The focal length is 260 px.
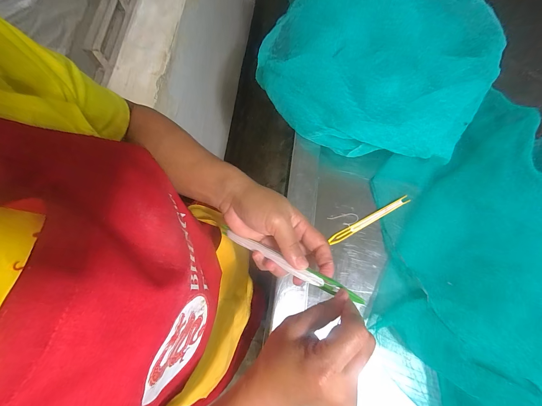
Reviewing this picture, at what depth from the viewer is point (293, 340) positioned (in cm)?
20.6

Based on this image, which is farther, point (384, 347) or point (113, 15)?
point (113, 15)

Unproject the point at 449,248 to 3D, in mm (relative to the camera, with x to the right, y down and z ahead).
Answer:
(302, 77, 437)

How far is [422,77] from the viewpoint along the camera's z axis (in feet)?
1.468

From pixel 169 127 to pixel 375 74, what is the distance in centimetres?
36.2

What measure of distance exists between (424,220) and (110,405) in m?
0.490

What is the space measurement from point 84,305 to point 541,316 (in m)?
0.560

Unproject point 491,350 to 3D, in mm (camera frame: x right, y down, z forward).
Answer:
(313, 210, 367)

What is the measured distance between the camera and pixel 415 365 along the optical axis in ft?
1.315

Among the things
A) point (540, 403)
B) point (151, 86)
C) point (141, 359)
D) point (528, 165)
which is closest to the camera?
point (141, 359)

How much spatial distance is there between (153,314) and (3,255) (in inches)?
3.57

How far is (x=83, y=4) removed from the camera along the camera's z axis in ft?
1.988

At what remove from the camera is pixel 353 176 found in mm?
495

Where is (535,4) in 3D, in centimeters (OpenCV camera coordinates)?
(123.5, -92.6, 120.6)

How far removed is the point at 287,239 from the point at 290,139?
3.904 ft

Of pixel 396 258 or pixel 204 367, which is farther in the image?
pixel 396 258

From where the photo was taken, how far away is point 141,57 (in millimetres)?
592

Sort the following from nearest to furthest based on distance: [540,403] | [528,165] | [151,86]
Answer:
1. [540,403]
2. [528,165]
3. [151,86]

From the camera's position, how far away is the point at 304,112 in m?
0.469

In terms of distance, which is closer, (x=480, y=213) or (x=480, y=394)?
(x=480, y=394)

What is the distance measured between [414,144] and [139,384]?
460mm

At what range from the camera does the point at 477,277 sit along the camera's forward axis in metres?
0.409

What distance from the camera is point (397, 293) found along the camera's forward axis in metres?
0.424
